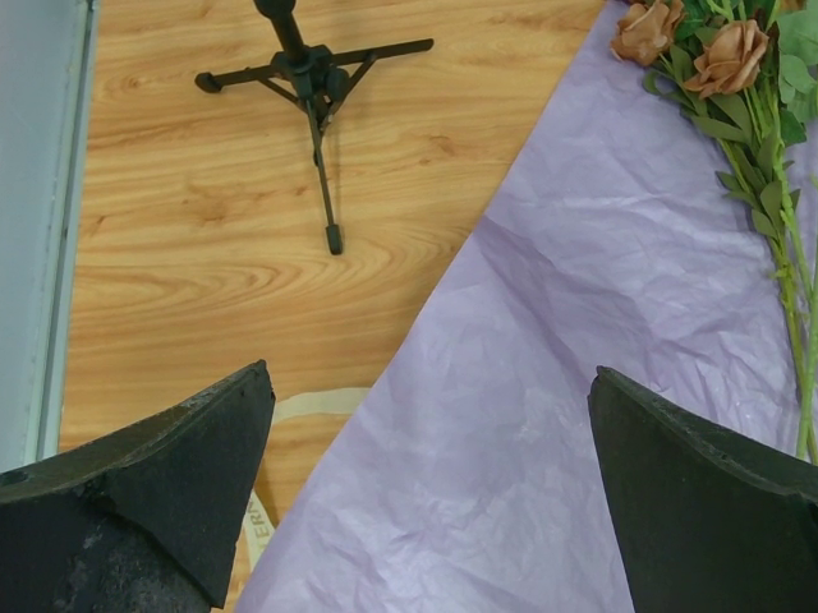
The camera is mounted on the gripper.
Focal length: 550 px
**How far forward until the jaws are level with the leafy peach rose branch located at column 754, row 60?**
10 inches

**Is the separation between the lilac paper sheet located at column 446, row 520 and the tool tip below 15 inches? True or false?**
true

**Should the hand be moved left or right to match up with the leafy peach rose branch located at column 754, row 60?**
right

